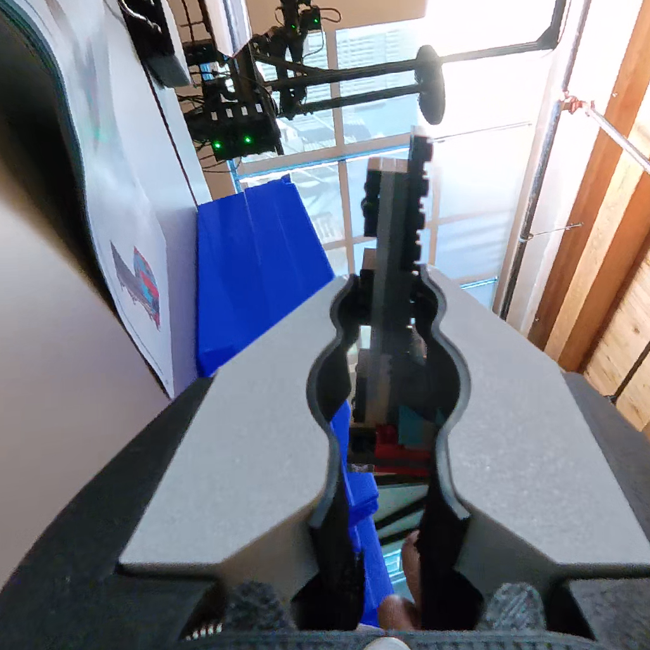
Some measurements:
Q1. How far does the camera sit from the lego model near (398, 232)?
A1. approx. 12.4 centimetres

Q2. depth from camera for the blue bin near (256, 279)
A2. approx. 40.3 centimetres

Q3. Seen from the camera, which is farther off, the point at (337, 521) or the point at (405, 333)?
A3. the point at (405, 333)

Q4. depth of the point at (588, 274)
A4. approx. 374.3 centimetres

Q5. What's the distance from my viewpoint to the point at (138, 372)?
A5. approx. 22.5 centimetres

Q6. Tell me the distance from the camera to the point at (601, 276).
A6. approx. 366.4 centimetres

